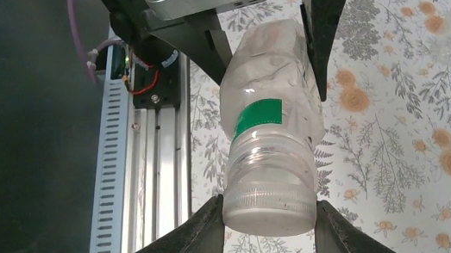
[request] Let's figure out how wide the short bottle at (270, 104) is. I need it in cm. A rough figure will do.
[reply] Probably around 6 cm.
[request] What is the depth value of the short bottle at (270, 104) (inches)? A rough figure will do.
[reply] About 7 in.
